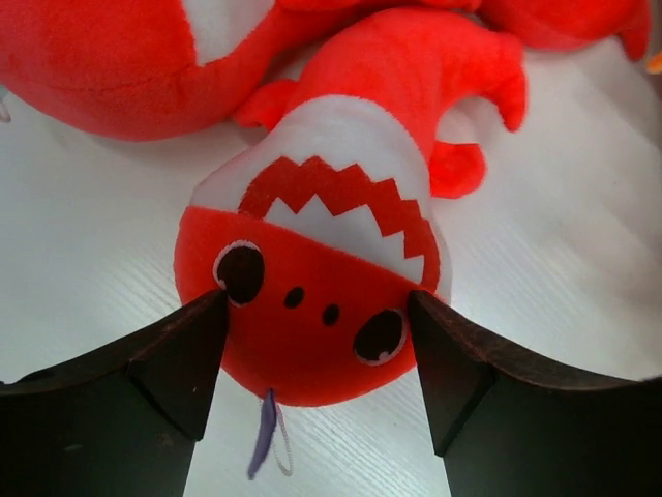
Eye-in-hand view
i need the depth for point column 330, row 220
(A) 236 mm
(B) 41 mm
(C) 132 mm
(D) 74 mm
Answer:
C
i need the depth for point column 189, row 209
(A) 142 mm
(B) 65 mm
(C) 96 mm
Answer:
A
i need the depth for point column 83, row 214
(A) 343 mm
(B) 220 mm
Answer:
B
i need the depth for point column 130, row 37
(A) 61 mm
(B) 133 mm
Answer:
B
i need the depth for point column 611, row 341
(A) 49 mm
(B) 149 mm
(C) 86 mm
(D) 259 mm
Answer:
D
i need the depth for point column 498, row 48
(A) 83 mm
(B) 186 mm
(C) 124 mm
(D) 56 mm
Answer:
B
